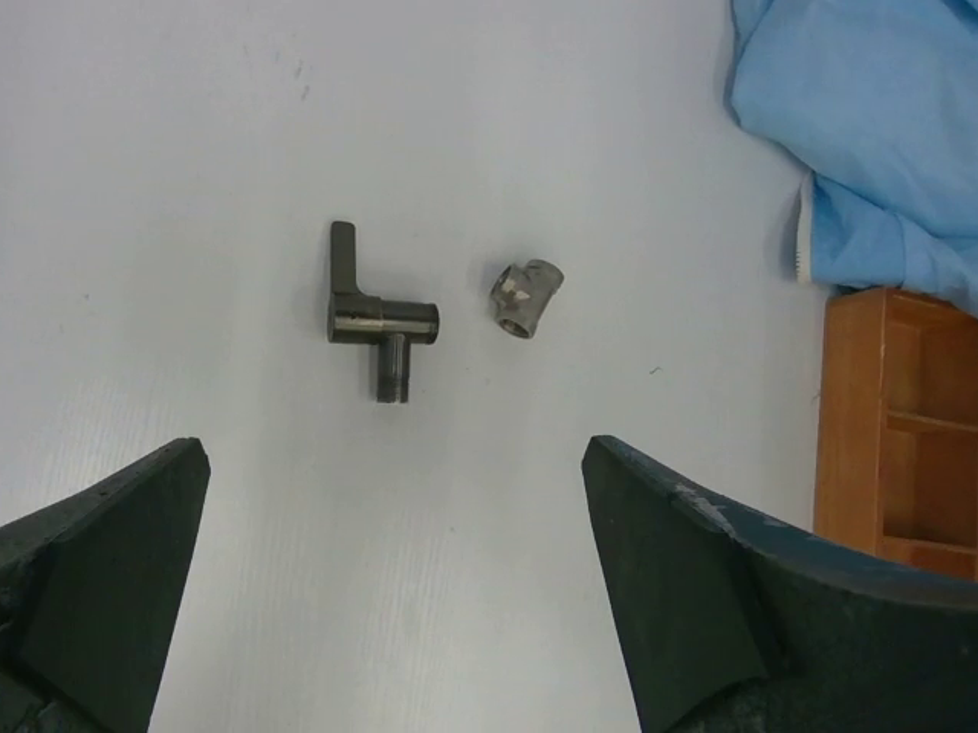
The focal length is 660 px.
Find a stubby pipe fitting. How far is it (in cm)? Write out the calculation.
Location: (524, 289)
Opposite edges: (497, 280), (545, 306)
Size in the image = √((545 - 497)² + (306 - 280)²) = 55 px
True size ≈ 3.5 cm
Distance from the camera = focal length · true size / size in the image = 660 · 3.5 / 55 = 42.0 cm
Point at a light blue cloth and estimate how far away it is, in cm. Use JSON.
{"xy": [890, 84], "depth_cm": 43.2}
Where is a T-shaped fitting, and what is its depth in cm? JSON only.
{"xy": [390, 324], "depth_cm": 39.1}
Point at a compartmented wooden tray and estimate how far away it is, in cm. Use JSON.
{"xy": [929, 385], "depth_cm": 49.5}
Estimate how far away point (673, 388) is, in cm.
45.8
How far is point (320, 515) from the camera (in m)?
0.391
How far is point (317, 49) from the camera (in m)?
0.423
